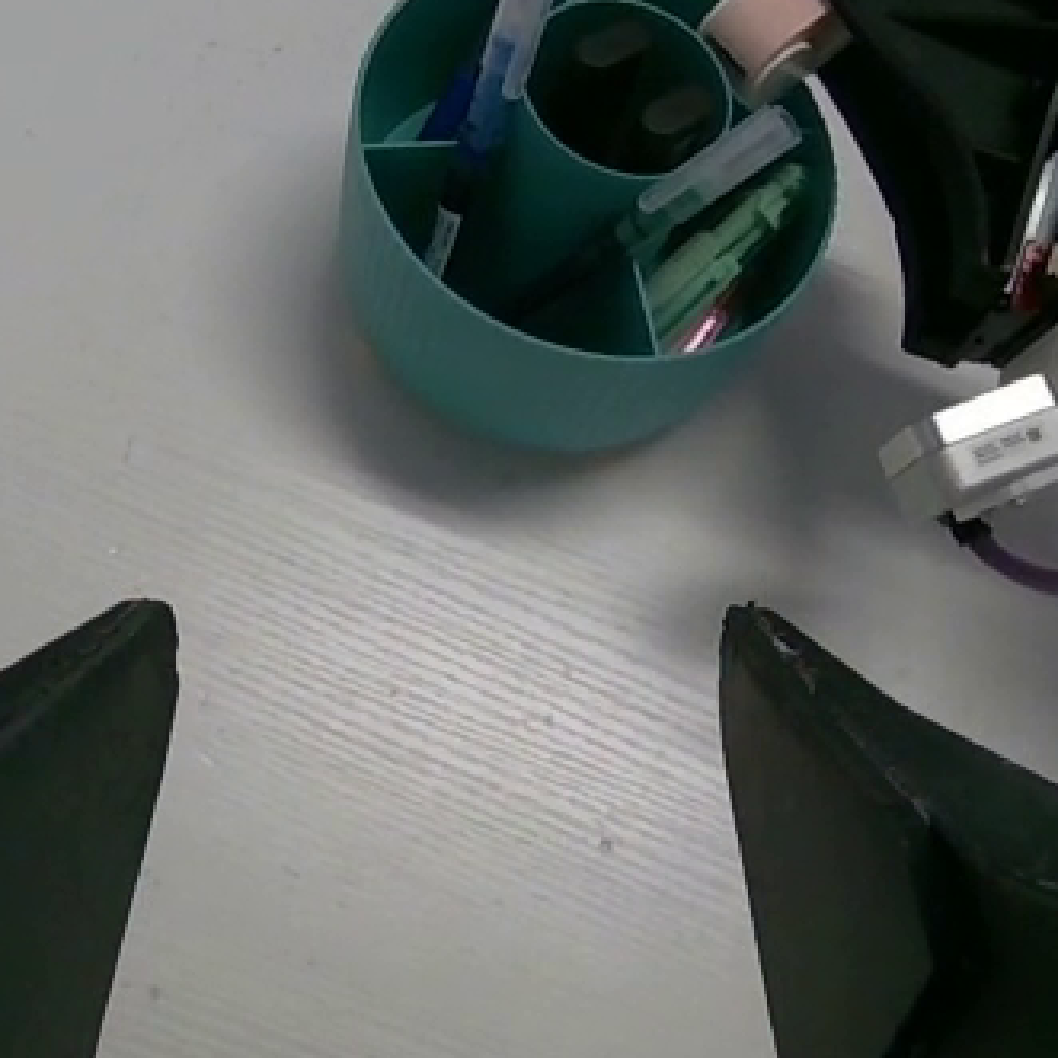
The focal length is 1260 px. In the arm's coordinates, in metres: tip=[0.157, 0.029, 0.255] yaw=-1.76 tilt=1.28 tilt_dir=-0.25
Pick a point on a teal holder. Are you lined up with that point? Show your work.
Teal holder: pixel (580, 381)
Going straight down, the gripper lands at: (287, 852)
Offset right in the picture ≈ 0.069 m
Offset up in the picture ≈ 0.125 m
Picture right, in the arm's axes = (cos(yaw), sin(yaw)) = (cos(-1.76), sin(-1.76)) = (-0.188, -0.982)
Picture up, in the arm's axes = (-sin(yaw), cos(yaw)) = (0.982, -0.188)
Move = offset right · picture right + offset up · picture up = 0.069 · (-0.188, -0.982) + 0.125 · (0.982, -0.188) = (0.110, -0.091) m
Goal = tip + move = (0.157, 0.029) + (0.110, -0.091) = (0.267, -0.062) m
Length of the move = √(0.110² + (-0.091)²) = 0.143 m
Lined up (within 0.02 m)? 0.143 ≥ 0.02, so no
